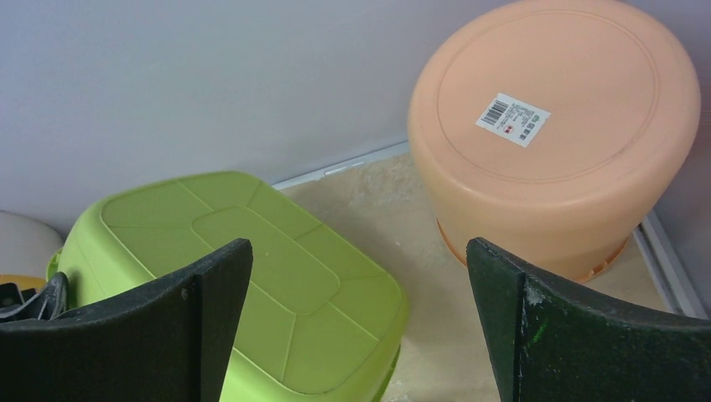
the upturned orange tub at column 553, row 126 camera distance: 254 mm.
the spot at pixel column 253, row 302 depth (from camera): 310 mm.
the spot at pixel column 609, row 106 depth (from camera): 245 mm.
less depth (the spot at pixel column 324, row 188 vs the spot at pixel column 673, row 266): The spot at pixel column 673, row 266.
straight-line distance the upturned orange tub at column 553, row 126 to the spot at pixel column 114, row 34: 433 mm.
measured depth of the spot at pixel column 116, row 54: 396 mm.
